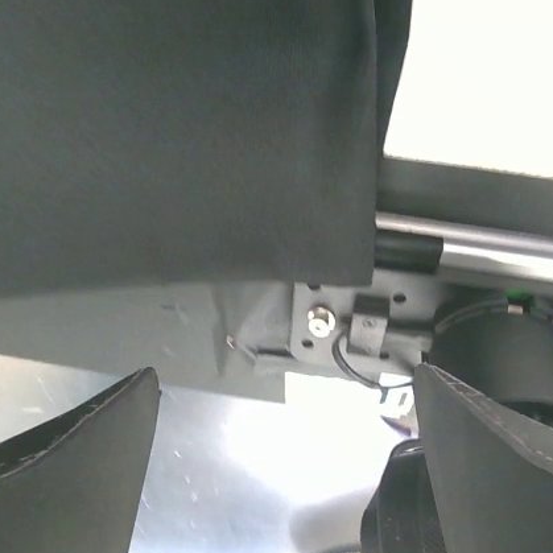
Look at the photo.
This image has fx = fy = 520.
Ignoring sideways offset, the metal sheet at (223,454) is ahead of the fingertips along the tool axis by 7.6 centimetres.
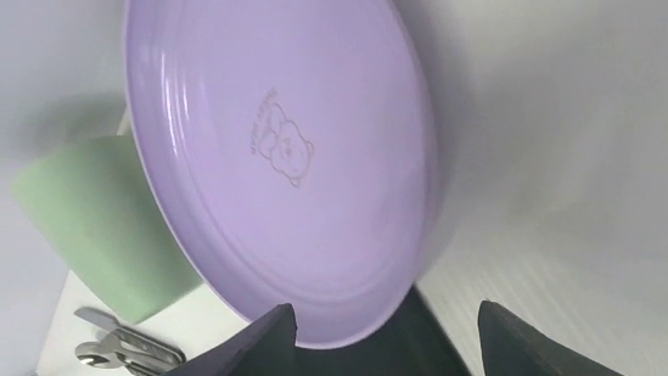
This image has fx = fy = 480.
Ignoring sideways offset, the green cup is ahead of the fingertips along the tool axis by 10.7 centimetres.
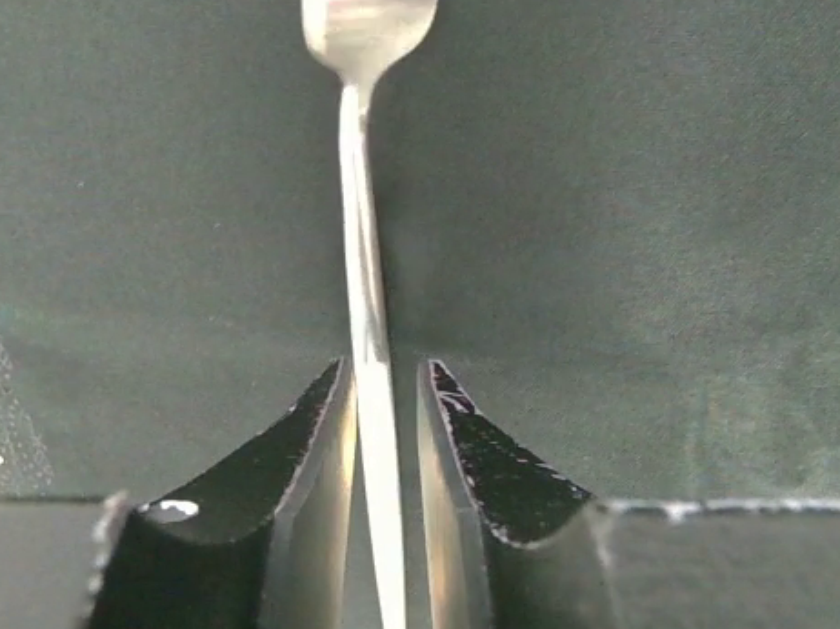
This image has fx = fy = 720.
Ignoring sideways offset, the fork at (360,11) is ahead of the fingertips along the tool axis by 3.6 centimetres.
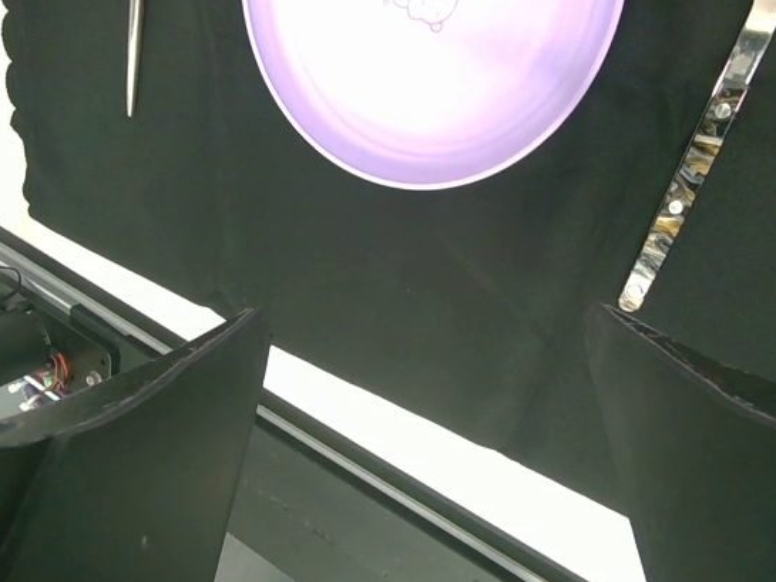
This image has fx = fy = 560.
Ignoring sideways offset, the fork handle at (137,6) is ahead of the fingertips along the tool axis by 27.6 centimetres.
